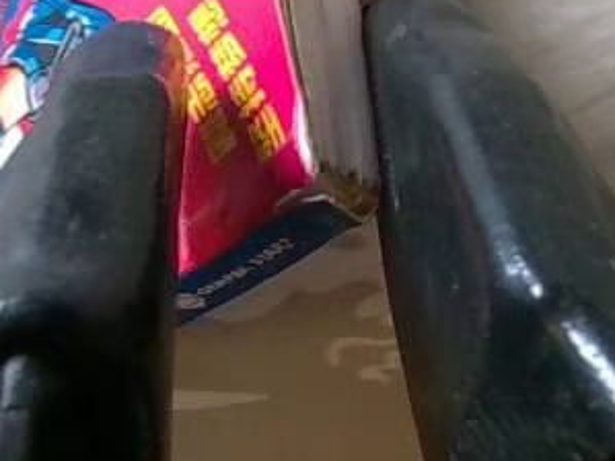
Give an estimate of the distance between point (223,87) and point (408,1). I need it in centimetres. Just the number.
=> 2.4
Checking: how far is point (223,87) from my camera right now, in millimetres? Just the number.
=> 99
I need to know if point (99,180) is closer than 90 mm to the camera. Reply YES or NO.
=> YES
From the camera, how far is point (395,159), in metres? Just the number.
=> 0.078
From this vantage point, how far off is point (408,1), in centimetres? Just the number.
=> 9.5
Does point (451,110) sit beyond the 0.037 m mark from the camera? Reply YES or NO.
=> YES
